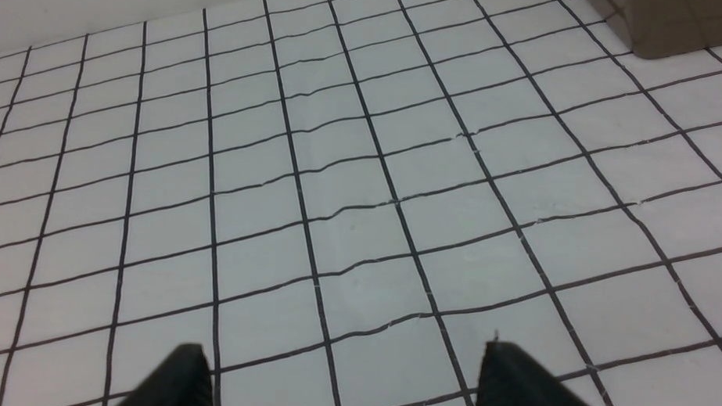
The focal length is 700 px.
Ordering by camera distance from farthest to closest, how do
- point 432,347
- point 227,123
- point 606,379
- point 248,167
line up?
point 227,123 > point 248,167 > point 432,347 > point 606,379

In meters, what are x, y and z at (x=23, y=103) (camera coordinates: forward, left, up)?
(0.489, 0.236, 0.070)

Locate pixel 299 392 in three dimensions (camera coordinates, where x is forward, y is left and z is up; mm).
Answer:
(277, 24, -75)

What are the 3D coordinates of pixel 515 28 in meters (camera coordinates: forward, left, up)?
(0.457, -0.097, 0.111)

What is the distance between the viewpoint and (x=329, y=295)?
1.025 ft

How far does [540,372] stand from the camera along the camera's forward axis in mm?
104

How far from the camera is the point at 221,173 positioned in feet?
1.286

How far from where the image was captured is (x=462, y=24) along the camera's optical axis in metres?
0.473

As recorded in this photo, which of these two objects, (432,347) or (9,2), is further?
(9,2)

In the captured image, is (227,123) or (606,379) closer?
(606,379)

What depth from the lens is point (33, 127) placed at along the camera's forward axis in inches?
18.16

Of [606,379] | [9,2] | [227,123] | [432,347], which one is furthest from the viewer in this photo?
[9,2]

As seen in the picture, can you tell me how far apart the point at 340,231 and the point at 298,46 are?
19.3 cm

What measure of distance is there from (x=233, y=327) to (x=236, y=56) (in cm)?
24.3

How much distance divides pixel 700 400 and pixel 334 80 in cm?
27.9

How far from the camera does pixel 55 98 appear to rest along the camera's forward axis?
1.593 feet

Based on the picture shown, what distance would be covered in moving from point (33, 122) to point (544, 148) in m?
0.329

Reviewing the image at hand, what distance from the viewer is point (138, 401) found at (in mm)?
92

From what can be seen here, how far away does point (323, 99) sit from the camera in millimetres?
432

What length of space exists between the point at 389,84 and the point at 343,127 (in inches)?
1.86

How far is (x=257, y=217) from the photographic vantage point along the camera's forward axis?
0.360 metres

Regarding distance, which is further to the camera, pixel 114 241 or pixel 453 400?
pixel 114 241
